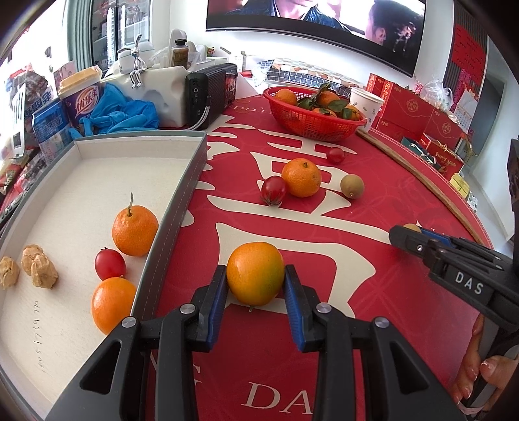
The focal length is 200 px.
What's the minimum gripper opening that fits around the orange-green citrus fruit? In inches, please.
1.2

Is the cherry tomato nearer the camera than the grey tray, or is it the reverse?
cherry tomato

